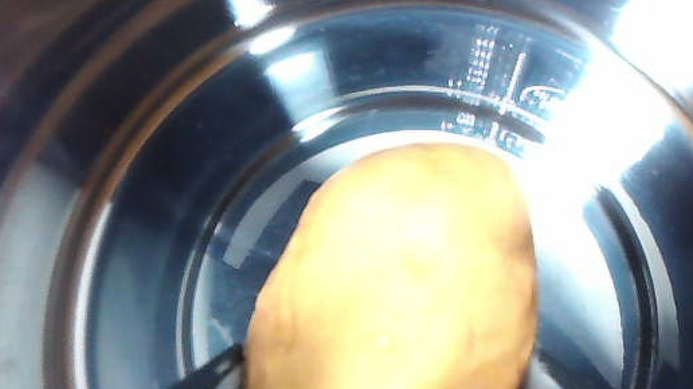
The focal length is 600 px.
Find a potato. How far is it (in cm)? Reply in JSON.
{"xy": [395, 318], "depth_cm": 11.0}
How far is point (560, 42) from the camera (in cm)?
14.9
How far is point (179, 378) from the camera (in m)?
0.112
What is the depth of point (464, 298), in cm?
11.2
